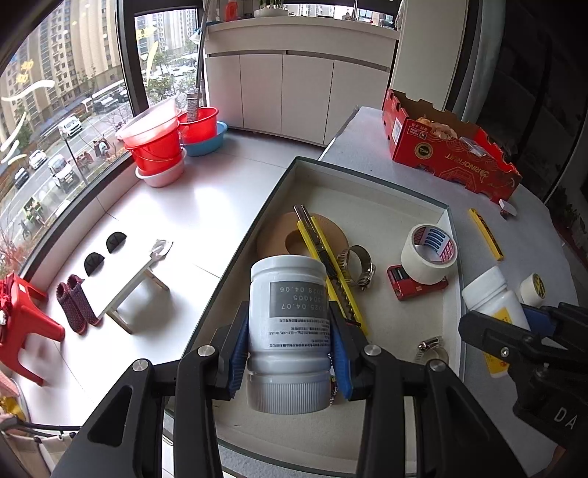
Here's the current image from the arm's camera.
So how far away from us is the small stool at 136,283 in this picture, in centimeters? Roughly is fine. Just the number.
60
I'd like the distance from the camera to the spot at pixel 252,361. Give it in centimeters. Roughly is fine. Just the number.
9
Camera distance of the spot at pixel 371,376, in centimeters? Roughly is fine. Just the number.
7
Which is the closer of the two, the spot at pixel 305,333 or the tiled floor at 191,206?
spot at pixel 305,333
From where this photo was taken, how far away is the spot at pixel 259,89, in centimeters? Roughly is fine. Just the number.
110
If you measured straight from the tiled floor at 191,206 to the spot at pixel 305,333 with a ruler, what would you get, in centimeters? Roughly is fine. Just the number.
108
